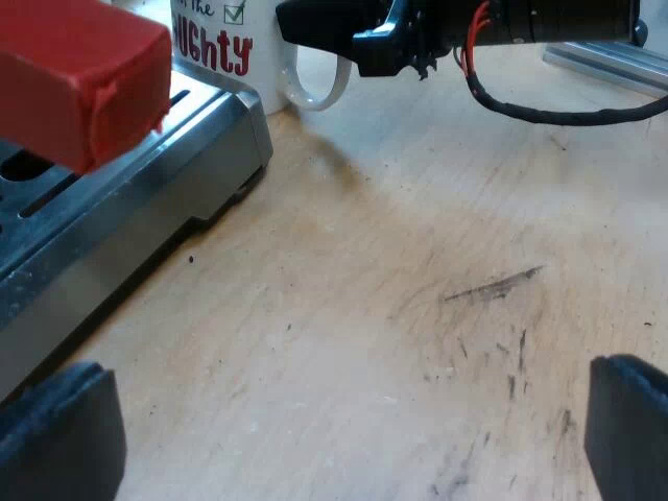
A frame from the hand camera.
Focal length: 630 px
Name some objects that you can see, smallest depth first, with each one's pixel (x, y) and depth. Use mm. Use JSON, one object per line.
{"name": "red block", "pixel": [82, 81], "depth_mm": 79}
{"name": "metal drip tray", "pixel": [72, 246], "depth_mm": 249}

